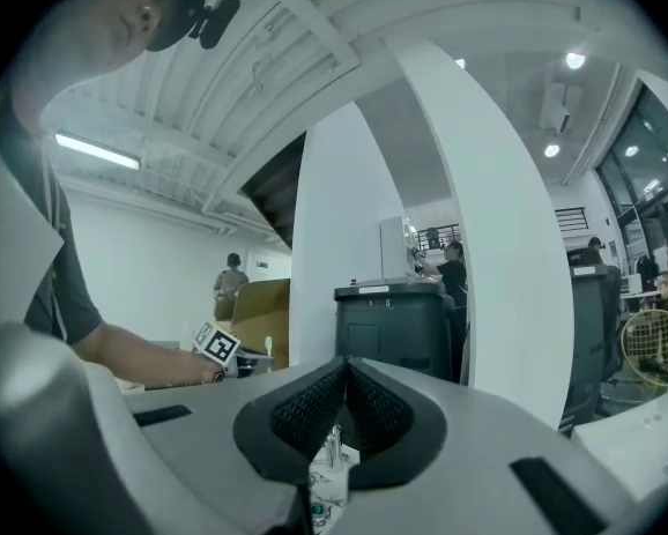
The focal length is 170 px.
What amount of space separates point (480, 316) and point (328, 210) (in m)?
1.120

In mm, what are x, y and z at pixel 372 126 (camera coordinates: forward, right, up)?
(3101, 782, 3054)

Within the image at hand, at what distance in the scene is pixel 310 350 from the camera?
0.921 meters

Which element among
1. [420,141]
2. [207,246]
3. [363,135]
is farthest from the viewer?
[420,141]

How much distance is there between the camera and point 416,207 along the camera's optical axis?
19.565 feet

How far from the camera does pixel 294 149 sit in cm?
155.1

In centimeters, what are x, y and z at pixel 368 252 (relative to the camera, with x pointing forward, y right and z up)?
(163.6, 32.4, 14.4)

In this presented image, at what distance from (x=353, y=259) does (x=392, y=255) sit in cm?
62.3

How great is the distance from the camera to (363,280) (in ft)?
4.879

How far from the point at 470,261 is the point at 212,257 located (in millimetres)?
3565

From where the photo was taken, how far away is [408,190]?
523.9cm

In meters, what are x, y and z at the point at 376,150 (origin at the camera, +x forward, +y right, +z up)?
(2.382, 0.634, 1.836)

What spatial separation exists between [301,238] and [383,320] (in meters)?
0.638

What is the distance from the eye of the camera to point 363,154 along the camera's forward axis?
1914 mm

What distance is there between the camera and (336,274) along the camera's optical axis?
1.198 meters

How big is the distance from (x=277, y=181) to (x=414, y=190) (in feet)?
16.225

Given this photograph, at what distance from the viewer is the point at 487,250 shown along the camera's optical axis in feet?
0.892

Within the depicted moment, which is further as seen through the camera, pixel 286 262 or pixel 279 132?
pixel 286 262

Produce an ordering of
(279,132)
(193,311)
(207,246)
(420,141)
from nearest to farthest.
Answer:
(279,132), (193,311), (207,246), (420,141)

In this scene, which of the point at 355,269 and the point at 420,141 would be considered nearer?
the point at 355,269

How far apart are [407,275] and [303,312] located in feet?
4.017

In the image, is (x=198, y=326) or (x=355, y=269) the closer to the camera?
(x=355, y=269)

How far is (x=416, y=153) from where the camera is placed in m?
3.795
